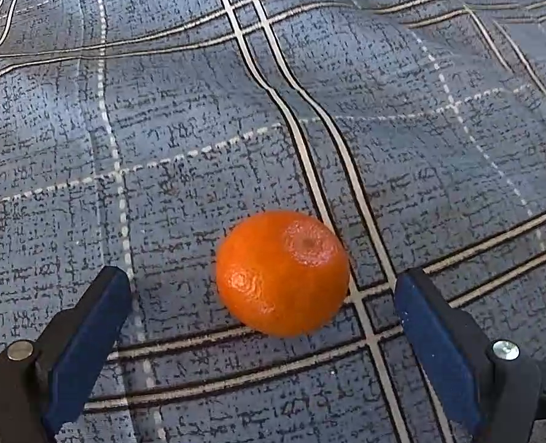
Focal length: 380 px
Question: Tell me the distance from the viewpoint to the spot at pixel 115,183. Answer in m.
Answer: 0.14 m.

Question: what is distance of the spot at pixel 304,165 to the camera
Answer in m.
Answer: 0.14 m.

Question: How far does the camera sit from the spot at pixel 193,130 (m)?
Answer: 0.14 m.

